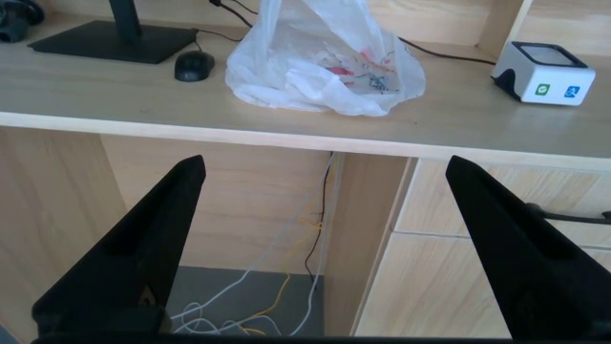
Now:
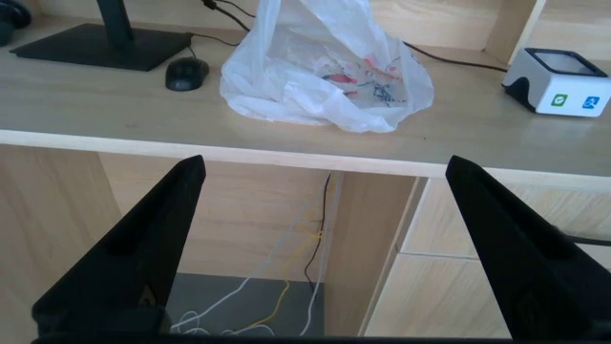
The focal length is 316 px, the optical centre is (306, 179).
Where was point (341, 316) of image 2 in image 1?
[340, 303]
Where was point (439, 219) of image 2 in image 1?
[430, 198]
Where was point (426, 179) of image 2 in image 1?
[416, 159]
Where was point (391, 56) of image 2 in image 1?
[386, 50]
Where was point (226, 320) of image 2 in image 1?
[228, 311]
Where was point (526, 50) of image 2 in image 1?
[513, 43]
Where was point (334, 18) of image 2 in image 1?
[332, 14]
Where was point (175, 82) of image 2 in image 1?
[183, 73]
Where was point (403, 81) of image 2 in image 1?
[396, 72]
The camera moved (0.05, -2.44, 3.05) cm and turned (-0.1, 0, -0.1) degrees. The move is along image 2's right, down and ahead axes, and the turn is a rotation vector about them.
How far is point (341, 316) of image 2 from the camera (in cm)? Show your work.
Same point in image 1: (340, 303)
Lens distortion: small
With the camera's turn undone = (340, 303) rotated by (0.1, 0, 0.1) degrees = (340, 302)
Disparity in y = 302 - 316 = -14 px
Pixels from centre = 302 - 179 = 123 px
Depth = (focal length · move down - pixels from centre · move ahead) / disparity = (316 · (-2.44) - 123 · 3.05) / (-14) = (-771.04 - 375.15) / (-14) = -1146.19 / (-14) = 81.9 cm
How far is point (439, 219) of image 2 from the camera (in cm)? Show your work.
Same point in image 1: (430, 198)
Lens distortion: small
With the camera's turn undone = (430, 198) rotated by (0.1, 0, 0.1) degrees = (430, 198)
Disparity in y = 198 - 219 = -21 px
Pixels from centre = 198 - 179 = 19 px
Depth = (focal length · move down - pixels from centre · move ahead) / disparity = (316 · (-2.44) - 19 · 3.05) / (-21) = (-771.04 - 57.95) / (-21) = -828.99 / (-21) = 39.5 cm
